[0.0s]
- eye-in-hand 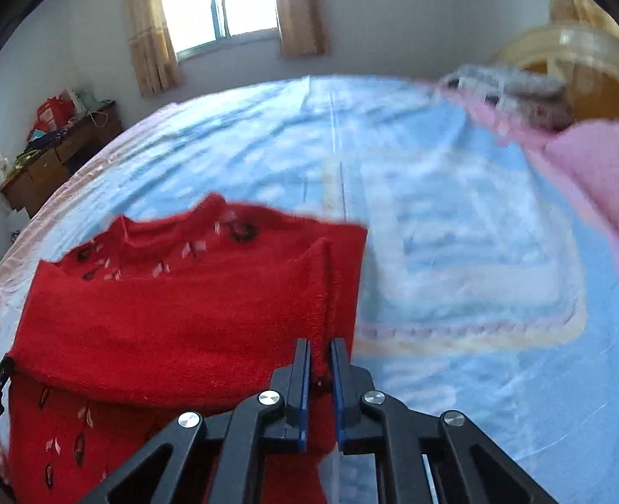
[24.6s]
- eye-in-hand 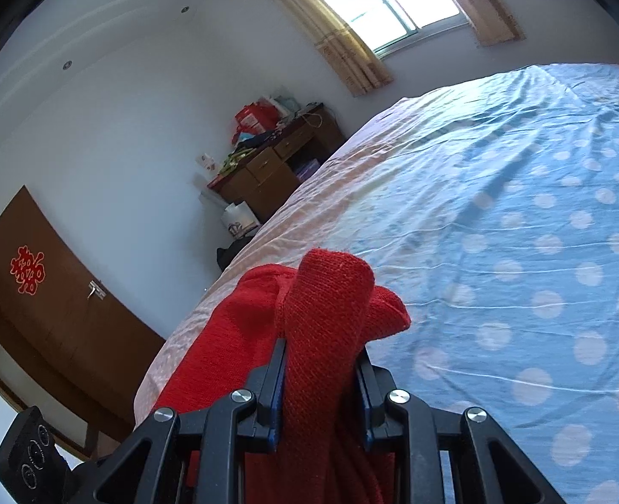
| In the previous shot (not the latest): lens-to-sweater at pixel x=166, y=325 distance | 156 millimeters. |
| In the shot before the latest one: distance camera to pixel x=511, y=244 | 199 millimeters. |
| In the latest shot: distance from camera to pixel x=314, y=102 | 2213 millimeters. |
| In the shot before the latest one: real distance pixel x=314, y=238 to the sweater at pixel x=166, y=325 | 125 millimeters. |
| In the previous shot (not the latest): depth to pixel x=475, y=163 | 317 millimeters. |
